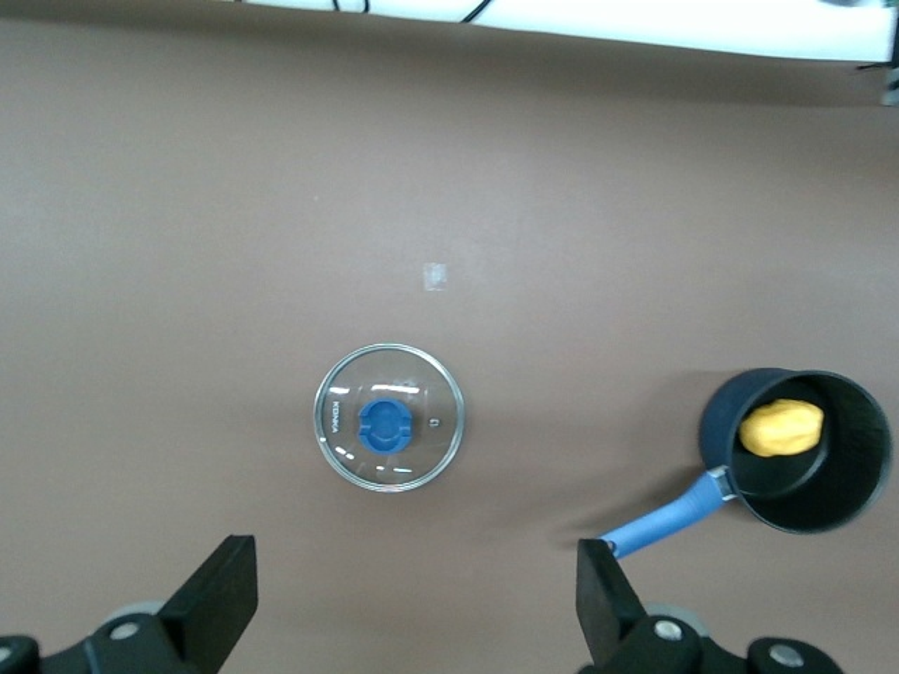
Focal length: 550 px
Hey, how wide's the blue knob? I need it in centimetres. 5cm
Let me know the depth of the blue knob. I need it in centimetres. 58cm
